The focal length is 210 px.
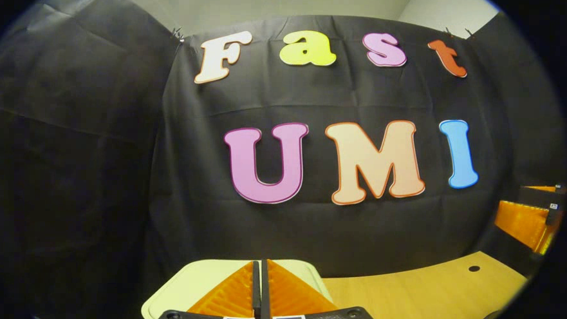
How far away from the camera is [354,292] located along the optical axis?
47.4cm

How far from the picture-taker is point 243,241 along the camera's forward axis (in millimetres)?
688

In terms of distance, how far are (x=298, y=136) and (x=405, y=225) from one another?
518 millimetres

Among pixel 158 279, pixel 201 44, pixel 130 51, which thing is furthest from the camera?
pixel 201 44

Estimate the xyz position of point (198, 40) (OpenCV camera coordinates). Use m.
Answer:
(-0.415, -0.712, 0.833)

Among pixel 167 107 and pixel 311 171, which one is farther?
pixel 167 107

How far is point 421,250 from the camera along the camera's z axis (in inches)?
22.36

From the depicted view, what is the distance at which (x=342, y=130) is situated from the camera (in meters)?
0.67

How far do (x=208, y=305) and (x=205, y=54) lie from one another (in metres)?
1.03

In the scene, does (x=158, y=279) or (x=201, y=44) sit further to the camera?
(x=201, y=44)

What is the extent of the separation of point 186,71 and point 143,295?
3.819 feet

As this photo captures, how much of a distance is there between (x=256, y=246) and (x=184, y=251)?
0.34m

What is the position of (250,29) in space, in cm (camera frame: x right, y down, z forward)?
(-13.8, -71.2, 80.0)

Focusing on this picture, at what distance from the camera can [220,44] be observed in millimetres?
804

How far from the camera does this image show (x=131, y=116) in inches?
23.04

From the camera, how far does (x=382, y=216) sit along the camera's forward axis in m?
0.61

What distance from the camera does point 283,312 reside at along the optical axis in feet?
0.24

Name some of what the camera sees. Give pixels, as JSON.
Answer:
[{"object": "bin lid", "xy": [183, 286]}]
